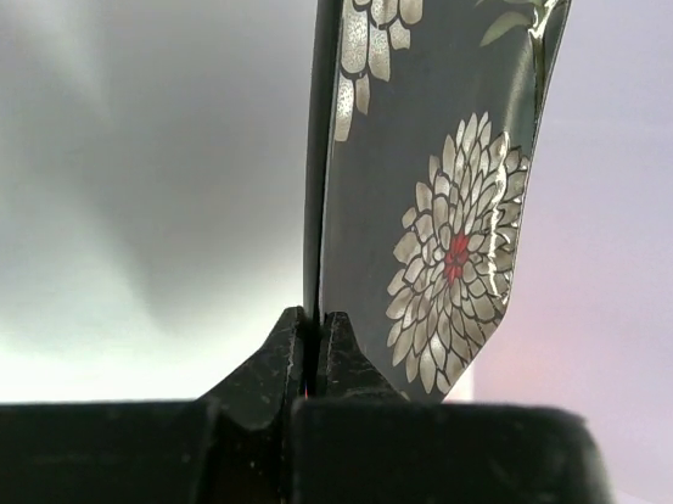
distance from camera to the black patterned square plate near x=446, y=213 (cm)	21
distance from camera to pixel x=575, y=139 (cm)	51
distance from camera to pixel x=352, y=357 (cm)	10
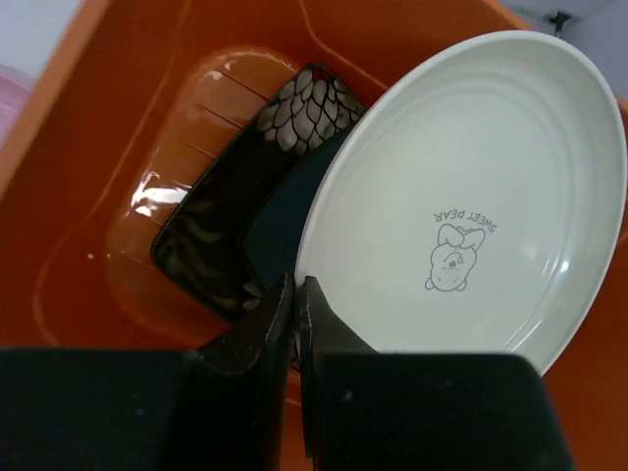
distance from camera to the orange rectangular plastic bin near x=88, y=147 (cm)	19
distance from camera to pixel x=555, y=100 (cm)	17
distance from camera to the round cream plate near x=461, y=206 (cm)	19
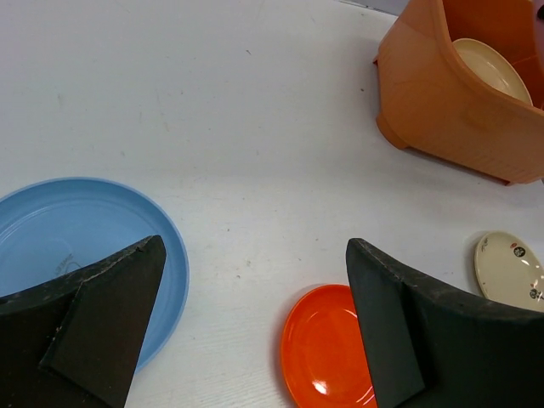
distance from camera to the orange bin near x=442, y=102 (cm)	44
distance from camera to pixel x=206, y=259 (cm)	37
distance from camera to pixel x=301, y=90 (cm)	52
